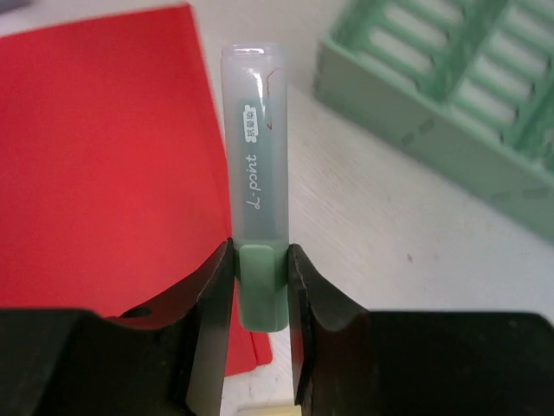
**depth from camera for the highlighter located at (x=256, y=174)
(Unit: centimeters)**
~12 cm

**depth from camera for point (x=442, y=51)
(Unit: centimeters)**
~29 cm

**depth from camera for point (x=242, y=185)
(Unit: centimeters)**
~12 cm

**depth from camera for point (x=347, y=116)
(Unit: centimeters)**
~27 cm

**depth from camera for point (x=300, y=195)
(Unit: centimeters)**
~29 cm

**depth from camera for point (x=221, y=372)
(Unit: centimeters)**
~11 cm

